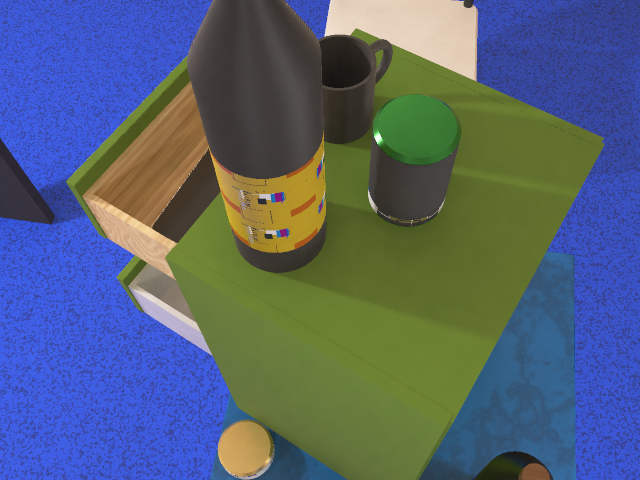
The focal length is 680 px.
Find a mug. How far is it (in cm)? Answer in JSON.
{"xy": [345, 71], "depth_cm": 70.0}
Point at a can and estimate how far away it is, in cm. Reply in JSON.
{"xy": [246, 449], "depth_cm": 103.8}
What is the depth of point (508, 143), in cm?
69.4
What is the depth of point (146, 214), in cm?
81.1
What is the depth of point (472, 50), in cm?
194.5
